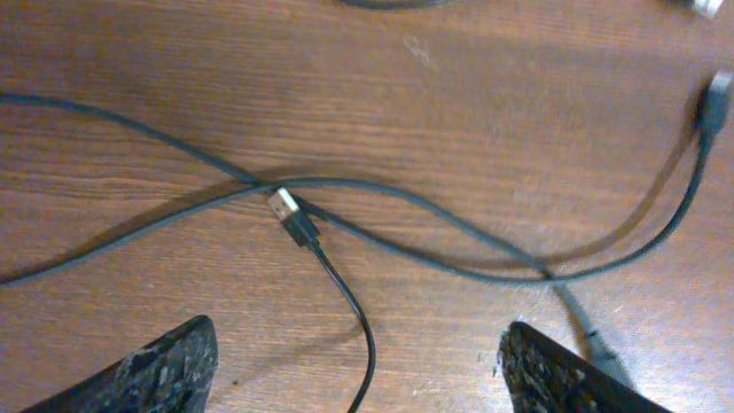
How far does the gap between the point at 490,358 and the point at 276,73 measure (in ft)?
0.61

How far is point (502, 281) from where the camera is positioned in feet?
0.63

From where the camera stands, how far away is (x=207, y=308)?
0.617 ft

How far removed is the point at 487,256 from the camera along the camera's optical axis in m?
0.20

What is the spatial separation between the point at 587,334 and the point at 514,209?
0.253 ft

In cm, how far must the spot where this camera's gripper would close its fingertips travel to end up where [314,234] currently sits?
9.6

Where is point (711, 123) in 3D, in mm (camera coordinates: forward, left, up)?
(197, -183, 45)

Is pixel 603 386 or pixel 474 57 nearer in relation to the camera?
pixel 603 386

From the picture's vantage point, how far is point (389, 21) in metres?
0.20

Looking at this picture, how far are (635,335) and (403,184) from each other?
0.488ft

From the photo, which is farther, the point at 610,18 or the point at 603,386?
the point at 610,18

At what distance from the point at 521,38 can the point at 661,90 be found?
82 mm

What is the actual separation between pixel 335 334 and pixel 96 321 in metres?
0.12

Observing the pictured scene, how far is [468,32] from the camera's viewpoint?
19.8cm

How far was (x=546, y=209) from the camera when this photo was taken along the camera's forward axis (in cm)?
19.7

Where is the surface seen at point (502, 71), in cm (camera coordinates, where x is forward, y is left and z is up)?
(19.8, -7.2, 7.2)

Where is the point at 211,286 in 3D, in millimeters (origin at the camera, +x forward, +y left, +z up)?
(188, 79, -40)

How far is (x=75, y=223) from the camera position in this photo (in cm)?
18.6

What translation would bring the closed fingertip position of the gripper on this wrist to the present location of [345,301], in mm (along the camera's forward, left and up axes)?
(96, 10, -14)

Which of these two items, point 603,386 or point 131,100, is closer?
point 603,386

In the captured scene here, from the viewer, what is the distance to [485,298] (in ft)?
0.64

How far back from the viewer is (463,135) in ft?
0.64

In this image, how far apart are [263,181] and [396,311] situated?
0.10 metres

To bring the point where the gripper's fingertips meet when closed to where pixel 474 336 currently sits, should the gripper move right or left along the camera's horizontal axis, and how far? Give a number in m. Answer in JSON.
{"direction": "right", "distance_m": 0.056}

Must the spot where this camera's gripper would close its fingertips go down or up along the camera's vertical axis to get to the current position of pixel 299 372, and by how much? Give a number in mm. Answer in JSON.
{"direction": "down", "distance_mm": 50}
